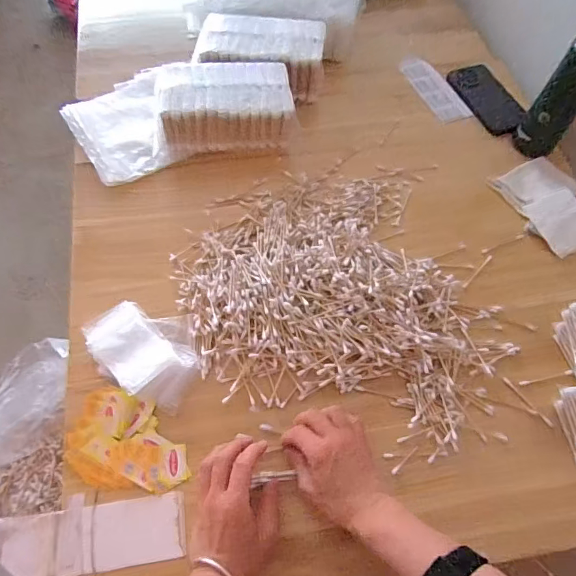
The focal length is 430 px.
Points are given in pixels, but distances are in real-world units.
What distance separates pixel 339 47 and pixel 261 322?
0.517 m

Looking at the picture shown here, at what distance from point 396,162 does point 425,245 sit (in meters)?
0.149

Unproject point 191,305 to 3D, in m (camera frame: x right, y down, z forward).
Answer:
(-0.120, 0.023, 0.529)

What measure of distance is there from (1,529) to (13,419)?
0.442 m

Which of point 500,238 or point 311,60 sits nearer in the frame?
point 500,238

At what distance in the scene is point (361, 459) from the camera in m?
0.407

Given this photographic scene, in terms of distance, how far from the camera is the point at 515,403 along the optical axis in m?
0.491

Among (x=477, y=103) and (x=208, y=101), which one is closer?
(x=208, y=101)

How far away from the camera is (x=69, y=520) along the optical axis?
419mm

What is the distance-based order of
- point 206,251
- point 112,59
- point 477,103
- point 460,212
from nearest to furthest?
point 206,251, point 460,212, point 477,103, point 112,59

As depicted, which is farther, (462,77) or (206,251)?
(462,77)

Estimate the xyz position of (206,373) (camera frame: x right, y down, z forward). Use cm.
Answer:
(-9.5, 10.0, 49.3)

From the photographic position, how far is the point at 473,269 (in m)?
0.568

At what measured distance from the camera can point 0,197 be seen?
1.334 metres

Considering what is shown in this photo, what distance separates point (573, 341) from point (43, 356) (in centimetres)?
86.8

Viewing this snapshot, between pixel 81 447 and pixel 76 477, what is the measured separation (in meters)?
0.030

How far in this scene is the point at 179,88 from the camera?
2.035 feet

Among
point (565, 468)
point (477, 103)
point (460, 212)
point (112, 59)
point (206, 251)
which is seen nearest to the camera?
point (565, 468)

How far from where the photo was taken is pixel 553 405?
0.482 m

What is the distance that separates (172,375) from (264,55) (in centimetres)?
49.9

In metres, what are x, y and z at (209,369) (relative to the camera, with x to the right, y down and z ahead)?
(-0.092, 0.096, 0.495)

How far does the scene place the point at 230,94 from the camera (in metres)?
0.631

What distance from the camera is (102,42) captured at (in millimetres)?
834
